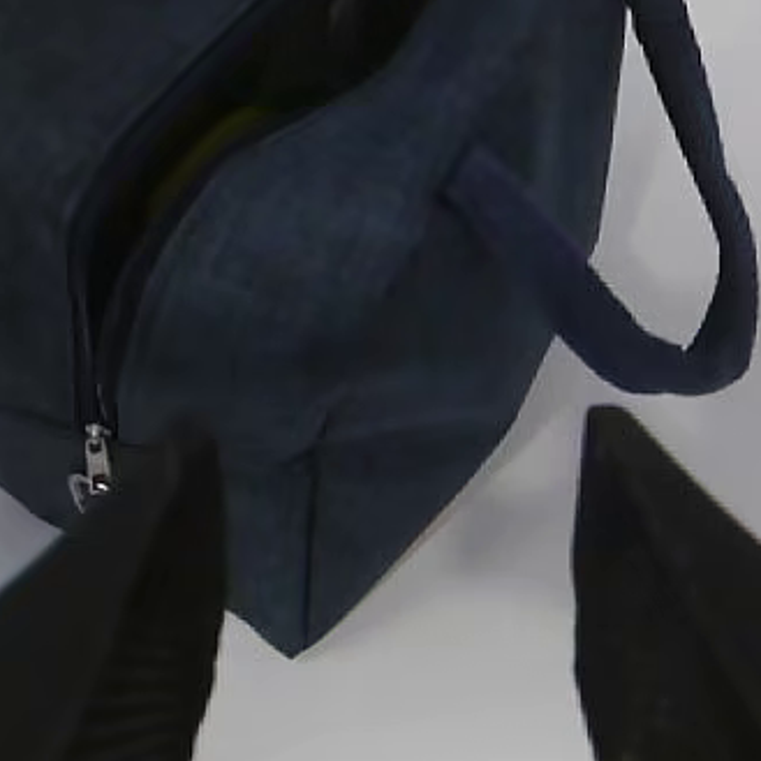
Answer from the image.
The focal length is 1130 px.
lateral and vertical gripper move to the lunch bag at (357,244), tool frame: 5 mm left and 20 mm down.
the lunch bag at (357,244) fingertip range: 111 mm.
